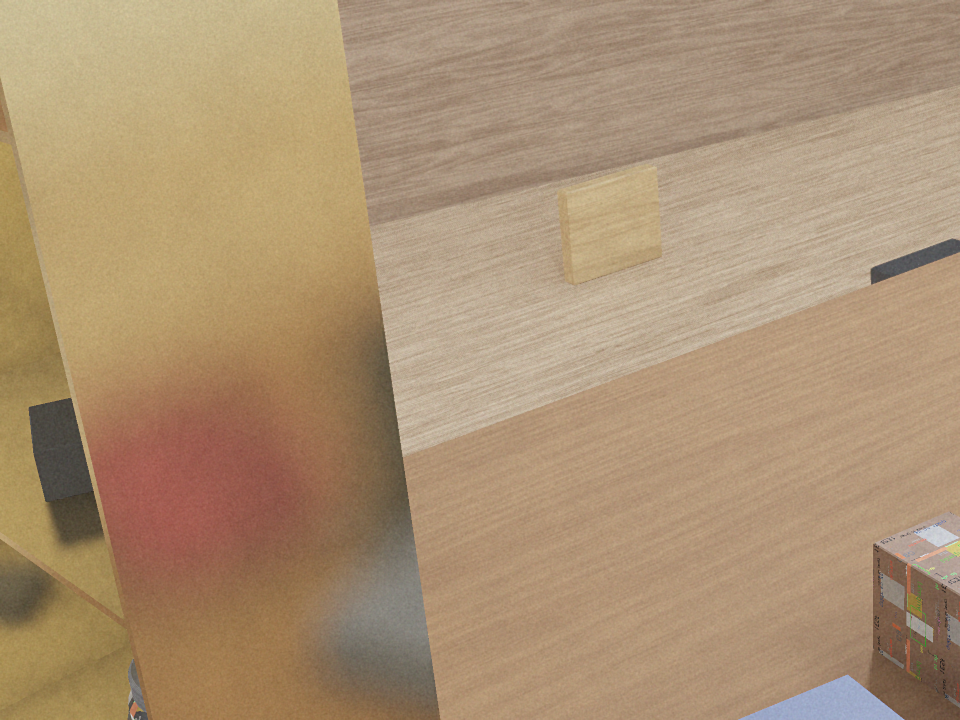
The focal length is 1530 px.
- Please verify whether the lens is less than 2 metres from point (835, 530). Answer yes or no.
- yes
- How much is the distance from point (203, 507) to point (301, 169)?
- It comes to 0.161 metres.
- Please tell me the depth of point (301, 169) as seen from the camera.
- 0.695 metres from the camera.
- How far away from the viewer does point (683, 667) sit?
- I'd say 1.009 metres.
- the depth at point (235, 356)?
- It's about 0.695 metres away.
